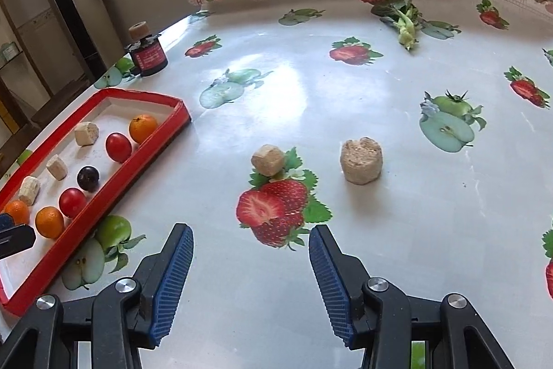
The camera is 0.185 m above the table.
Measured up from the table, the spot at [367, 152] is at 0.027 m.
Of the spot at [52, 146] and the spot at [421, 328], the spot at [52, 146] is lower.
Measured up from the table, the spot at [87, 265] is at 0.000 m.
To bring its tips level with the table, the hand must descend 0.070 m.
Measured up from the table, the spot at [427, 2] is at 0.017 m.
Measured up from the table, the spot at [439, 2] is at 0.019 m.
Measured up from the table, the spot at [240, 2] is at 0.020 m.
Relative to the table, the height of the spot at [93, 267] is 0.000 m.
